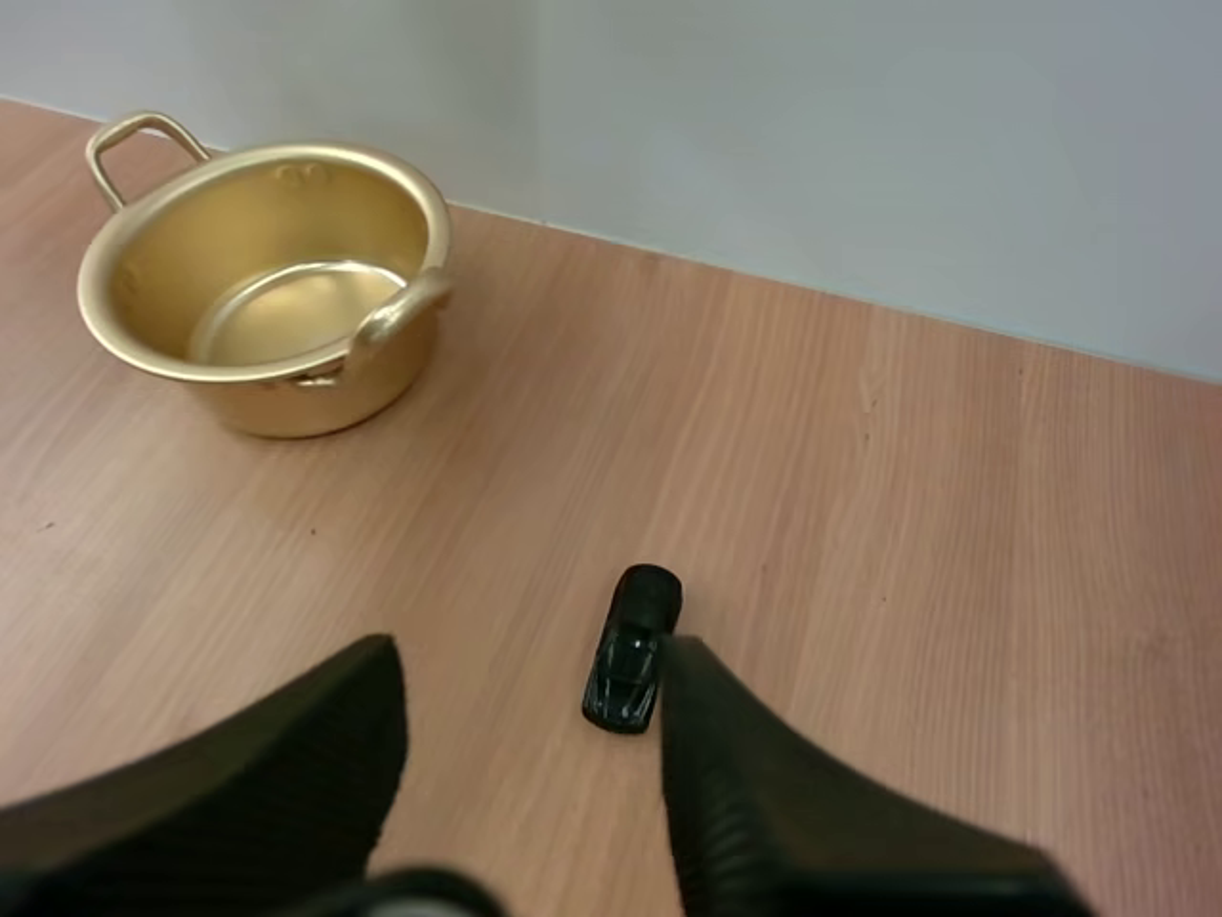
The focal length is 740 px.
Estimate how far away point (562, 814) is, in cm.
27.3
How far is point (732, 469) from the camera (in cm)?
35.9
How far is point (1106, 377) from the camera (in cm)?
39.4
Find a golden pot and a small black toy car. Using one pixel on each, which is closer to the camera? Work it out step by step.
Golden pot: pixel (273, 281), depth ~ 41.4 cm
Small black toy car: pixel (621, 688), depth ~ 28.3 cm
Comparison: 28.3 < 41.4
Answer: small black toy car
